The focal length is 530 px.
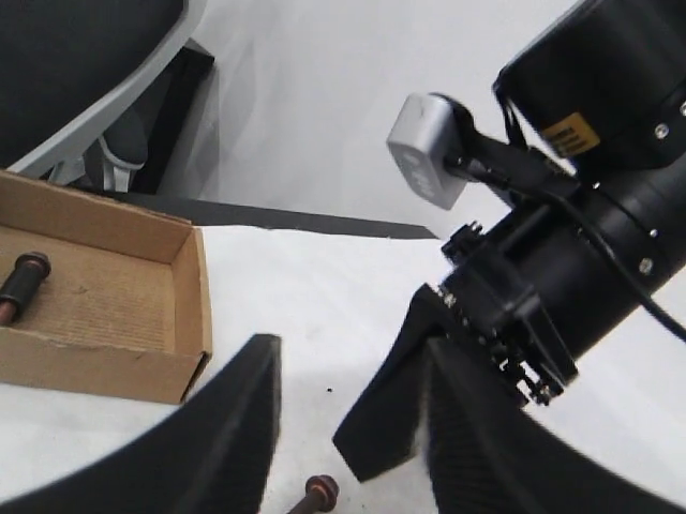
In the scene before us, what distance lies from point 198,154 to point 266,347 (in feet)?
4.45

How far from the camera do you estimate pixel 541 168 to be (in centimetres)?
22.2

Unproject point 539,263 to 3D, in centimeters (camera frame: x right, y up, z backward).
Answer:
(7.6, -1.1, -20.6)

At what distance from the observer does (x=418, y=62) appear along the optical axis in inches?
36.26

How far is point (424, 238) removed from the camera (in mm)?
824

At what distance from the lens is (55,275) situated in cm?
36.8

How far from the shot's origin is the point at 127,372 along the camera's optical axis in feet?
0.97

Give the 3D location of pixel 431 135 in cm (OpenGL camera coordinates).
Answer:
(3.8, 4.3, -23.2)

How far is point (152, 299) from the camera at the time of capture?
0.39 metres

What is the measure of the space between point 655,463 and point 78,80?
75.1 cm

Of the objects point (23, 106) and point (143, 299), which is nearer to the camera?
point (143, 299)

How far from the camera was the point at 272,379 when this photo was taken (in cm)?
11.1

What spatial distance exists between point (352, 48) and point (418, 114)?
0.84 m

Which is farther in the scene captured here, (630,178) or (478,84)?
(478,84)

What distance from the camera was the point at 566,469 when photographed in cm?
7.0

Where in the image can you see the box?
(197, 300)

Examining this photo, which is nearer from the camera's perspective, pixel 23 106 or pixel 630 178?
pixel 630 178

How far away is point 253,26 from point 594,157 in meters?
1.15
